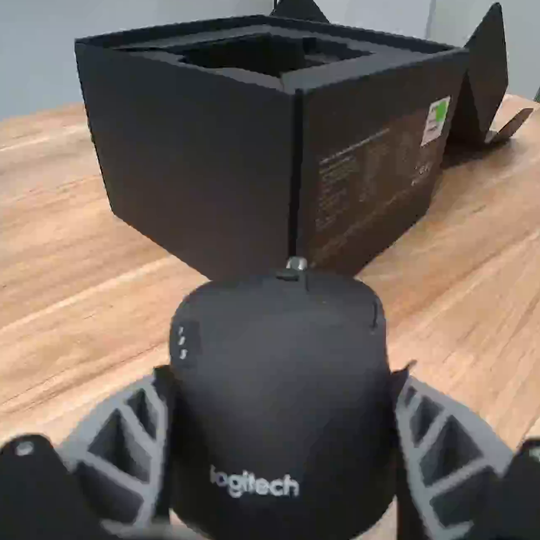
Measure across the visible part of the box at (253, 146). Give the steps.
Actual span ≈ 28.9 cm
Opposite edges: (96, 151), (444, 141)
Span in the image = sqrt((444 - 96)^2 + (151 - 141)^2) = 348 px
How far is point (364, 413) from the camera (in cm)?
9.6
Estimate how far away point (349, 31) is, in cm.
35.4
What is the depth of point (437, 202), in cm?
41.2
